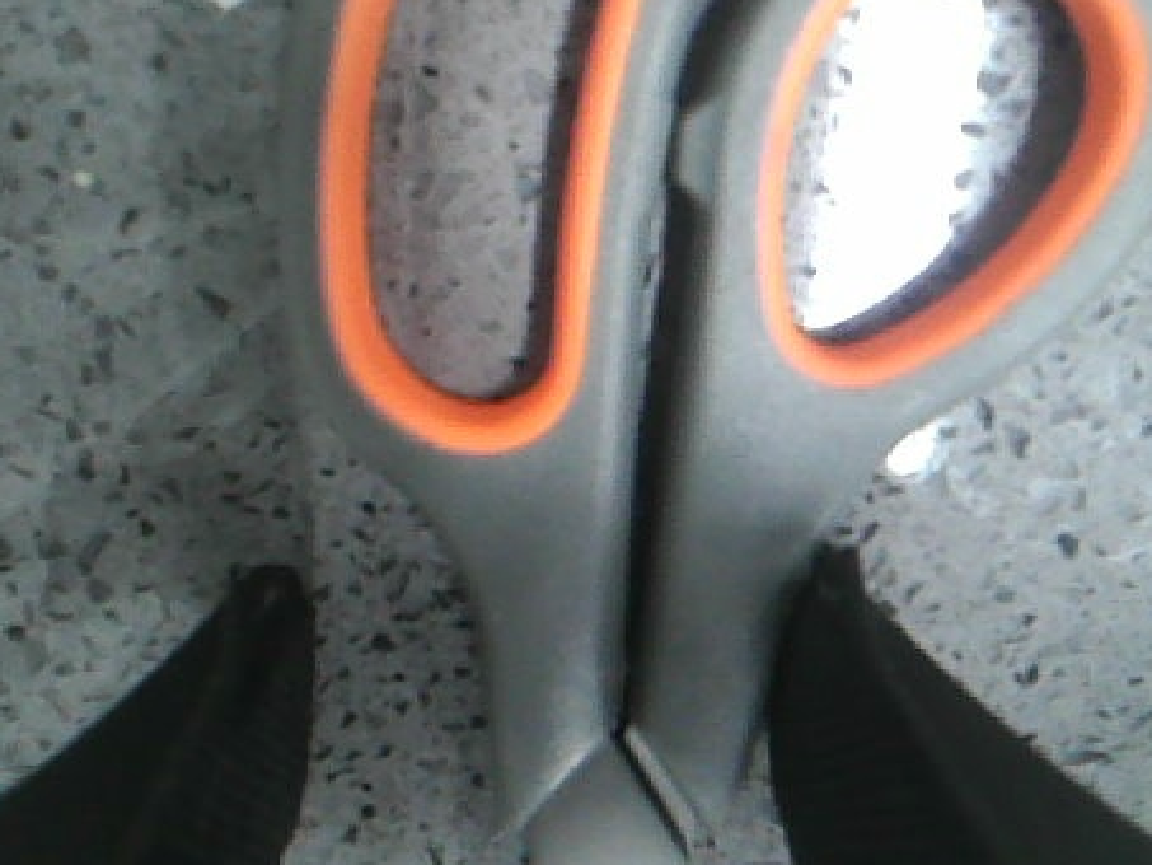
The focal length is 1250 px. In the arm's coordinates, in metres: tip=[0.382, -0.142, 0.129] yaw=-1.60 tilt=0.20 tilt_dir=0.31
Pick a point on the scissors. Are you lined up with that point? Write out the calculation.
Scissors: pixel (626, 637)
Where the gripper would land: (549, 637)
Offset right in the image: about 0.007 m
Offset up in the image: about -0.001 m
Image right, in the arm's axes = (cos(yaw), sin(yaw)) = (cos(-1.60), sin(-1.60)) = (-0.029, -1.000)
Image up, in the arm's axes = (-sin(yaw), cos(yaw)) = (1.000, -0.029)
Move = offset right * image right + offset up * image up = 0.007 * (-0.029, -1.000) + (-0.001) * (1.000, -0.029) = (-0.001, -0.007) m
Target = tip + move = (0.382, -0.142) + (-0.001, -0.007) = (0.381, -0.149) m
Distance to move = sqrt((-0.001)^2 + (-0.007)^2) = 0.007 m
Lined up (within 0.02 m)? 0.007 < 0.02, so yes
